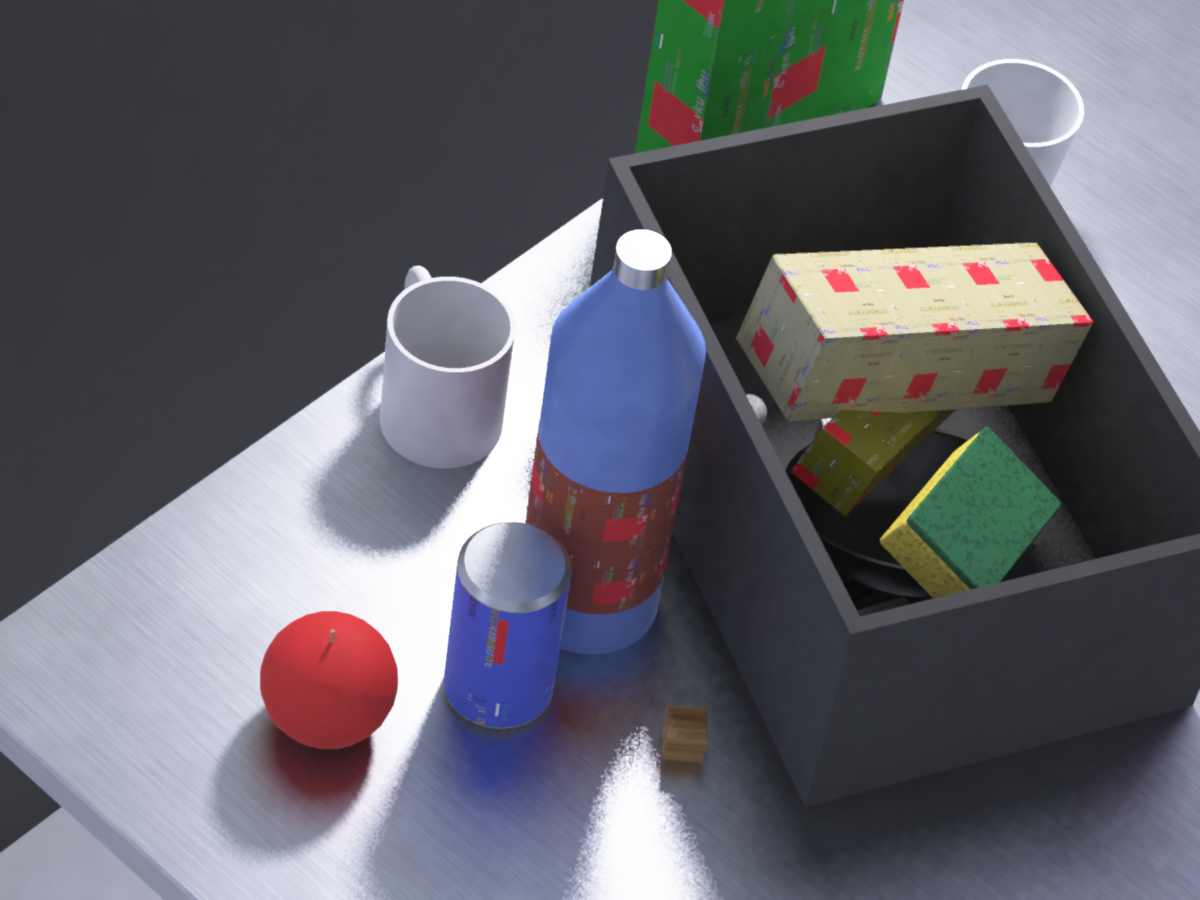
lens-to-mug at [440, 398] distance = 2.13 m
depth at the point at [228, 111] = 2.62 m
depth reading for the bottle at [616, 442] = 1.95 m
the sponge at [971, 519] ↔ the point at [763, 535] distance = 0.12 m
viewer distance to the sponge at [971, 519] = 2.00 m
